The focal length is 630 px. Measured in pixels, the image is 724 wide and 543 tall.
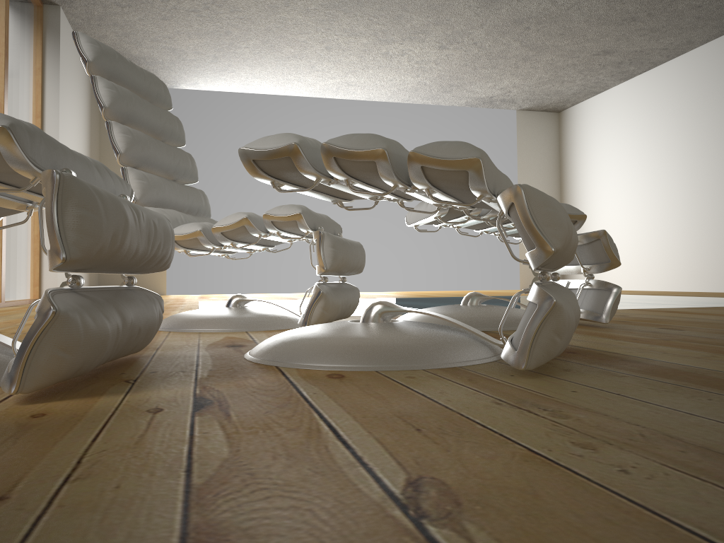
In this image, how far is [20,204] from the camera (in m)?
1.17

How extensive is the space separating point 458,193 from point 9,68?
4.25m

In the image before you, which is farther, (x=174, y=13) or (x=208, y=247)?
(x=174, y=13)

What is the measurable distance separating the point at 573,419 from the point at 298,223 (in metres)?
1.30

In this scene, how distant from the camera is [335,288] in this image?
80.0 inches

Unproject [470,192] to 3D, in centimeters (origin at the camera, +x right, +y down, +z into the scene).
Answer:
(19, -11, 112)

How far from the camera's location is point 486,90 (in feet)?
25.1

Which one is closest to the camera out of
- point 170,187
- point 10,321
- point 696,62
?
point 170,187

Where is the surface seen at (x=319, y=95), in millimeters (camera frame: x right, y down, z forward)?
(-521, -1953, 7764)

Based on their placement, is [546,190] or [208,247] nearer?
[208,247]

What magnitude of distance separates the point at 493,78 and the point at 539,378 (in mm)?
6729

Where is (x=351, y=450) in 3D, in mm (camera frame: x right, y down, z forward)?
(-9, 179, 565)

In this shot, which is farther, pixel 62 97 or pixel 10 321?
pixel 62 97

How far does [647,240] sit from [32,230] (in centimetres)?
613

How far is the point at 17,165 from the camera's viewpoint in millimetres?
846

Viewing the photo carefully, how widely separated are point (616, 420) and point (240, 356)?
800 mm

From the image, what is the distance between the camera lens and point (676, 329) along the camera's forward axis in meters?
1.82

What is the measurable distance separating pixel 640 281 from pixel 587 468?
23.7 ft

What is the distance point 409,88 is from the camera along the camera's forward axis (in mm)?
7541

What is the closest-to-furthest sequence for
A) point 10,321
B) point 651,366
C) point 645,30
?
point 651,366, point 10,321, point 645,30

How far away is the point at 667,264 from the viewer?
669 cm

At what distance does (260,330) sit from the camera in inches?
76.1

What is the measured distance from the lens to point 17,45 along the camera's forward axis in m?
4.50
